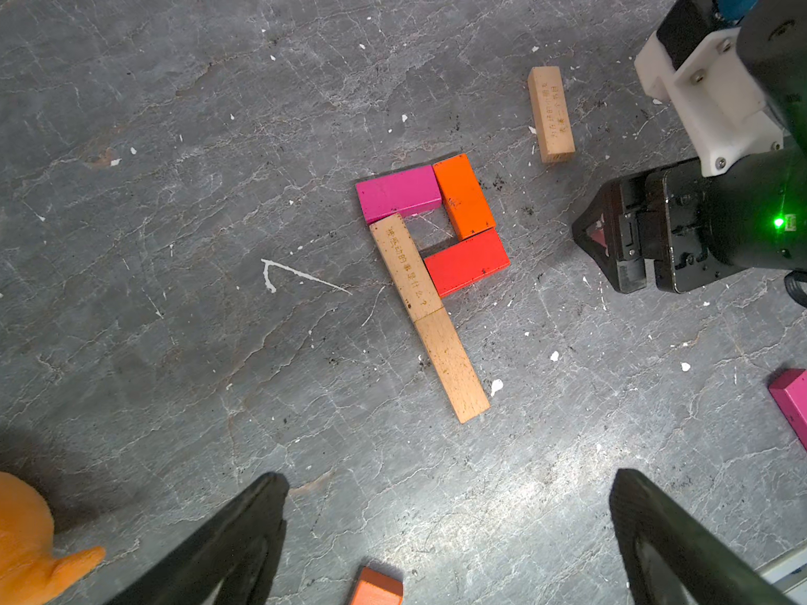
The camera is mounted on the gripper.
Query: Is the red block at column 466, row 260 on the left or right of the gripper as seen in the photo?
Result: right
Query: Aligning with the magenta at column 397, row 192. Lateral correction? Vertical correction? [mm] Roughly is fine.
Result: left 40 / up 37
